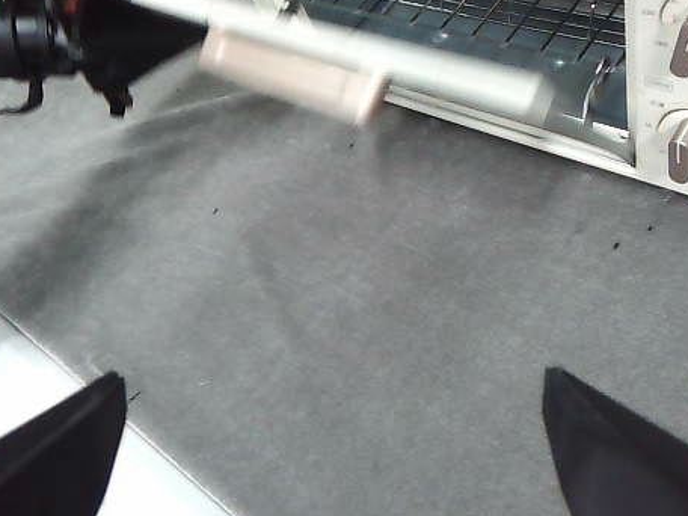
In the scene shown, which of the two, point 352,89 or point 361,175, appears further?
point 361,175

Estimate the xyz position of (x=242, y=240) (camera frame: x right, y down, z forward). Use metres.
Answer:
(-0.077, -0.013, 0.512)

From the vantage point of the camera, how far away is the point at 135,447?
17.71 inches

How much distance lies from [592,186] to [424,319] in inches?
5.43

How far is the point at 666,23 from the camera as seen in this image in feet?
0.989

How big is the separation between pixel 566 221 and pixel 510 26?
0.548 ft

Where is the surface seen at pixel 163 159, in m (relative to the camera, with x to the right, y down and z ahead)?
(-0.159, -0.087, 0.594)

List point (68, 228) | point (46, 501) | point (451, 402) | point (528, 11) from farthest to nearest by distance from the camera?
point (68, 228) > point (528, 11) > point (451, 402) > point (46, 501)

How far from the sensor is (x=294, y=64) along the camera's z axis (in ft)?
1.398

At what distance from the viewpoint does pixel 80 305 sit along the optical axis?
532mm

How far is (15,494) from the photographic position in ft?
0.288

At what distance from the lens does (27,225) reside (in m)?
0.606

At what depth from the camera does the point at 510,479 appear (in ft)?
1.189

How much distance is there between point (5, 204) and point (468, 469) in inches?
19.42

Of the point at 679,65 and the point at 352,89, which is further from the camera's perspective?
the point at 352,89

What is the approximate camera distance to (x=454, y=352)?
40.8cm

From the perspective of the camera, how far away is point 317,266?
0.476 meters

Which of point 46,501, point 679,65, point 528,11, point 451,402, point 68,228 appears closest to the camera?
point 46,501

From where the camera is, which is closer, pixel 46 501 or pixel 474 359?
pixel 46 501

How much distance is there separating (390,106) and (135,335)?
26.2cm

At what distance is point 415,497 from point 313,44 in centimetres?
27.0

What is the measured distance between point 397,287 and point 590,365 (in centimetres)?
12.6

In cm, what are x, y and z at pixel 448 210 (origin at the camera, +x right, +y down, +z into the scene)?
(7.2, -3.3, 46.4)
